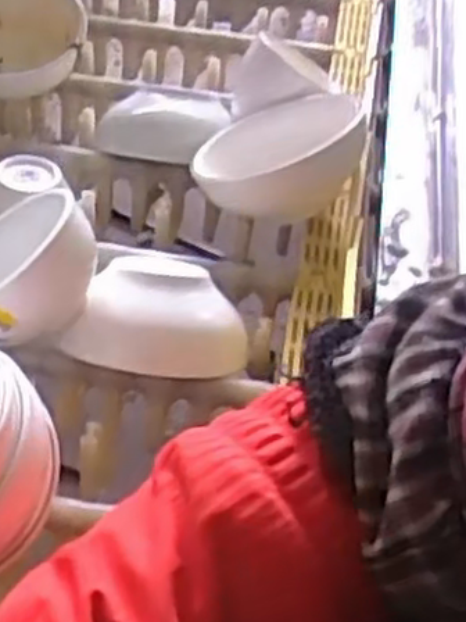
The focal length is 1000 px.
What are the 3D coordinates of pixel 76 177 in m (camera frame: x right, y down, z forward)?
(-0.114, -0.097, 0.727)

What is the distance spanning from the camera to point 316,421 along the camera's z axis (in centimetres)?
37.4

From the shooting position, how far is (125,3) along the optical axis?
93.0cm

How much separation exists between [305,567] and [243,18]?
67.8 cm

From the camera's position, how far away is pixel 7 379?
0.42m

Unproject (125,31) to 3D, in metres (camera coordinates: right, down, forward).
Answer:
(-0.092, -0.238, 0.860)

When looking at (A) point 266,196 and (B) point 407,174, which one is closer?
(A) point 266,196

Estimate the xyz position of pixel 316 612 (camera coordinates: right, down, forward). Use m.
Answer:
(0.030, 0.110, 0.364)

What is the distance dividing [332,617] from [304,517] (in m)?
0.04

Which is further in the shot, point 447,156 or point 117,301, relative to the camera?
point 447,156

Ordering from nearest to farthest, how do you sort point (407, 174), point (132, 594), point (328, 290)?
point (132, 594) < point (328, 290) < point (407, 174)

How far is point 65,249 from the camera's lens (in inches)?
20.50

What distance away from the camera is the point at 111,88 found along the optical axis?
0.79m

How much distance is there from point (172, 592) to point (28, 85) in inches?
18.86

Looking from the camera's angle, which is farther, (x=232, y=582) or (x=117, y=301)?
(x=117, y=301)

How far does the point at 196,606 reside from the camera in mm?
349

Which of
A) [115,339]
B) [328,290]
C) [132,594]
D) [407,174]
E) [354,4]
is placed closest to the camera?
[132,594]

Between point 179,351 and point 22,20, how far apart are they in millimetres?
388

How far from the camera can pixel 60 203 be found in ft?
1.85

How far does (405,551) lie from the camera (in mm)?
347

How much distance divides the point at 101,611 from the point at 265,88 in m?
0.45

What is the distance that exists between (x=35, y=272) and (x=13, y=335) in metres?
0.04

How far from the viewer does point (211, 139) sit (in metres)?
0.69
